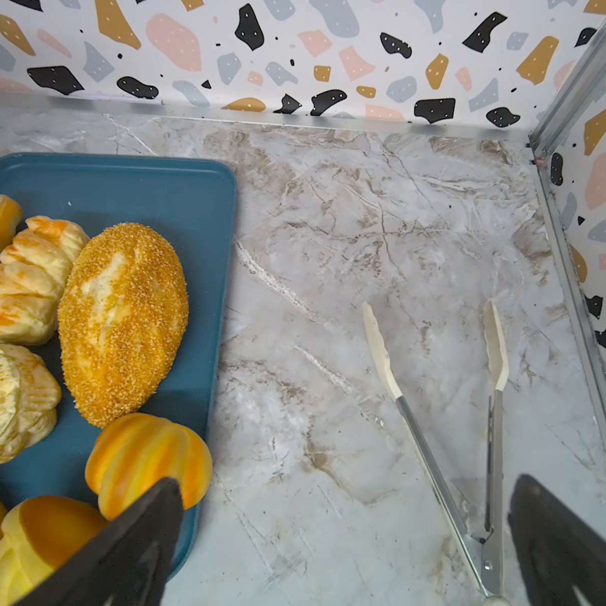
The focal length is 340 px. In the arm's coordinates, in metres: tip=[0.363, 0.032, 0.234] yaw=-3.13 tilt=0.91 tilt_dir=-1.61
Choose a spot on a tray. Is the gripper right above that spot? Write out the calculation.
Tray: at (173, 194)
Spot straight below the gripper: (325, 480)
Error right in the picture ≈ -0.178 m
Error up in the picture ≈ 0.273 m
Picture right, in the arm's axes = (cos(yaw), sin(yaw)) = (cos(-3.13), sin(-3.13)) = (-1.000, -0.012)
Picture up, in the arm's axes = (-sin(yaw), cos(yaw)) = (0.012, -1.000)
Move = error right · picture right + error up · picture up = -0.178 · (-1.000, -0.012) + 0.273 · (0.012, -1.000) = (0.181, -0.271) m
Goal = tip + move = (0.363, 0.032) + (0.181, -0.271) = (0.544, -0.239) m
Length of the move = √(0.181² + (-0.271)²) = 0.326 m
Lined up (within 0.02 m)? 0.326 ≥ 0.02, so no
